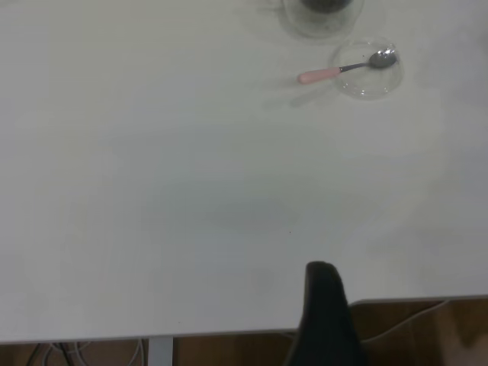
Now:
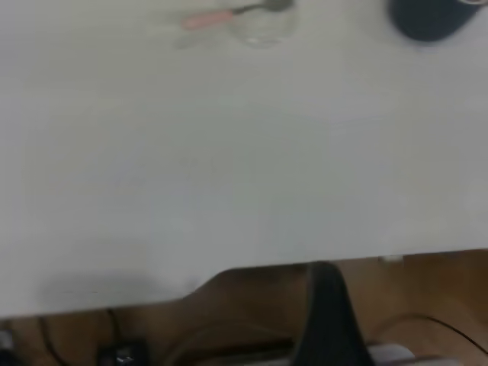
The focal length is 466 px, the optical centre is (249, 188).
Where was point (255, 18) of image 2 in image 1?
[362, 76]
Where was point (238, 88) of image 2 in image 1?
[350, 133]
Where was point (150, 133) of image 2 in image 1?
[271, 174]
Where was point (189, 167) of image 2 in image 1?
[308, 203]
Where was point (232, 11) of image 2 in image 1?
[340, 73]
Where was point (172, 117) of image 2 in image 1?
[290, 161]
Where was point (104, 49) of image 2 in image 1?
[232, 111]
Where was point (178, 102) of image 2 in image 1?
[295, 148]
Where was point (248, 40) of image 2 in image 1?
[356, 93]
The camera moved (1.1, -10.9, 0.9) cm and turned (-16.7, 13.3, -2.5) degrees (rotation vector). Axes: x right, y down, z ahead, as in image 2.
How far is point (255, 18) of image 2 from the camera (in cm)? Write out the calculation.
Same point in image 1: (362, 76)
Lens distortion: small
Corrected for the turn = (362, 76) rotated by (16.7, -13.3, 2.5) degrees = (266, -74)
Parallax in y = -74 - 18 = -92 px
Pixels from centre = -74 - 188 = -262 px
Depth = (focal length × move down - pixels from centre × move ahead) / parallax = (466 × (-10.9) - (-262) × 0.9) / (-92) = (-5079.4 - (-235.8)) / (-92) = -4843.6 / (-92) = 52.6 cm
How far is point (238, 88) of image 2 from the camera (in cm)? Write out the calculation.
Same point in image 1: (350, 133)
Lens distortion: small
Corrected for the turn = (350, 133) rotated by (16.7, -13.3, 2.5) degrees = (249, -9)
Parallax in y = -9 - 88 = -97 px
Pixels from centre = -9 - 188 = -197 px
Depth = (focal length × move down - pixels from centre × move ahead) / parallax = (466 × (-10.9) - (-197) × 0.9) / (-97) = (-5079.4 - (-177.3)) / (-97) = -4902.1 / (-97) = 50.5 cm
